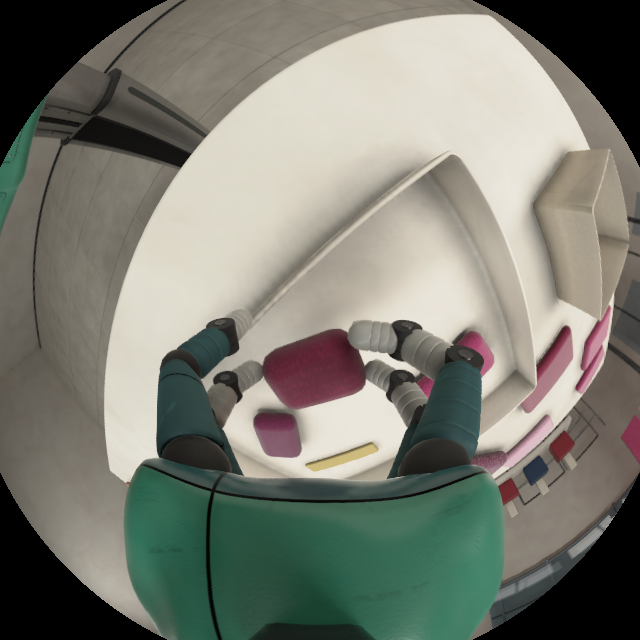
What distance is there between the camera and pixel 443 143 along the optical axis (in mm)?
139

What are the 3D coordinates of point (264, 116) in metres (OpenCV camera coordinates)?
(-0.053, -0.196, 0.134)

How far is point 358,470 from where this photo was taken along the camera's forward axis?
0.333 meters

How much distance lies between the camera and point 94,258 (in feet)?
2.905

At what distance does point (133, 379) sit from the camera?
10.35 inches

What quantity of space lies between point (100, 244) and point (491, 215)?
1878 mm

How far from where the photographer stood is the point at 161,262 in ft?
0.624

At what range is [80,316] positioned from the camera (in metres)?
1.067

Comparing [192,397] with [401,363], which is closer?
[192,397]

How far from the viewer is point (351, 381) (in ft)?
0.420

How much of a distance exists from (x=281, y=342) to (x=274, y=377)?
0.095 meters

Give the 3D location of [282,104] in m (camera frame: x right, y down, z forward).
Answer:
(-0.036, -0.208, 0.129)

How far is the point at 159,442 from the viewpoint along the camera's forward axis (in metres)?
0.037

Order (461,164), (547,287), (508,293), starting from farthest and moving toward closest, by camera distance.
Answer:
(547,287) → (508,293) → (461,164)

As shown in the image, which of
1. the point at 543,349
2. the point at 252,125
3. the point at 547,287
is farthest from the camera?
the point at 543,349

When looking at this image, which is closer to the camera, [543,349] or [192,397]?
[192,397]

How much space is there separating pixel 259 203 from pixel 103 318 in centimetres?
189.4

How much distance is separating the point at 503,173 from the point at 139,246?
0.443 metres

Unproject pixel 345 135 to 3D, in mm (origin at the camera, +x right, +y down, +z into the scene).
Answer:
(23, -170, 144)

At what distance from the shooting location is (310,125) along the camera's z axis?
140mm

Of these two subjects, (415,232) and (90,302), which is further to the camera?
(90,302)

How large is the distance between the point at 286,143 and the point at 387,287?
0.170 metres

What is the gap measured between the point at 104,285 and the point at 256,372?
1761mm
